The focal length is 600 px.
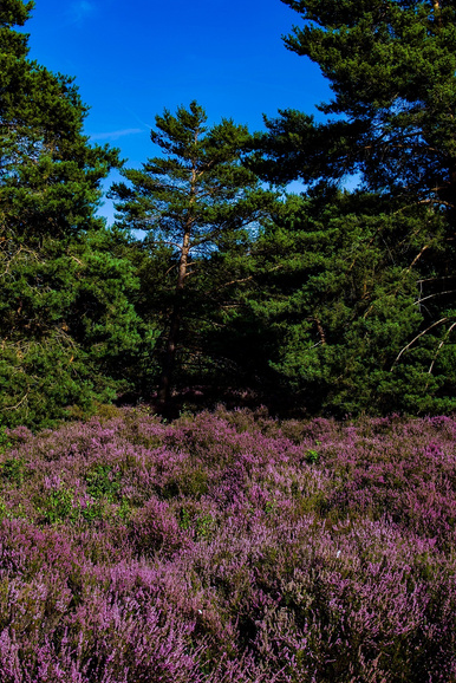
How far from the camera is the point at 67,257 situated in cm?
1741

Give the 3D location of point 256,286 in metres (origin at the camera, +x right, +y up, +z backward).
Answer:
(0.95, 1.94, -20.42)

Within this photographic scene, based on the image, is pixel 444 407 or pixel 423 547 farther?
pixel 444 407

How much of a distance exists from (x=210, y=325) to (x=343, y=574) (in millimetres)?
17578

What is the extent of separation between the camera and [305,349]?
16.2 m

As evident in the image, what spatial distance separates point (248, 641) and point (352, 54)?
15.7m

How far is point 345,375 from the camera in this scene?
51.8ft

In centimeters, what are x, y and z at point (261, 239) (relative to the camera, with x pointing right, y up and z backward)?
(108, 342, -1963)

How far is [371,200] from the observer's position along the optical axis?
671 inches

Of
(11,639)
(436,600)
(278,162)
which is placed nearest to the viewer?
(11,639)

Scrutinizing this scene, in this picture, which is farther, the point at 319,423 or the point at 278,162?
the point at 278,162

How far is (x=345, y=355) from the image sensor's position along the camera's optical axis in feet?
51.3

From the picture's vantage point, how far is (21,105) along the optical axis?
16994 millimetres

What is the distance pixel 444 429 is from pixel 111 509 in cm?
727

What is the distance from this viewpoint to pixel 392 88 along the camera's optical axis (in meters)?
15.1

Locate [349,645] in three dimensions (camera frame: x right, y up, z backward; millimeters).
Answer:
(716, -1811, -3982)

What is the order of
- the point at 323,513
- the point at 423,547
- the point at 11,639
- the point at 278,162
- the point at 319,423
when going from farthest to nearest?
1. the point at 278,162
2. the point at 319,423
3. the point at 323,513
4. the point at 423,547
5. the point at 11,639

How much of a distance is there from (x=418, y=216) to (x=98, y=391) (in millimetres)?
10575

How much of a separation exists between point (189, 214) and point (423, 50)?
9.33 meters

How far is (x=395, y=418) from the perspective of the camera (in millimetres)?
14379

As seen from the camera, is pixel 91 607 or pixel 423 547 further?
pixel 423 547

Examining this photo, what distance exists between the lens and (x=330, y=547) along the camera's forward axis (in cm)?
493

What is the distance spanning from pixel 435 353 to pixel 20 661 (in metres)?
14.0
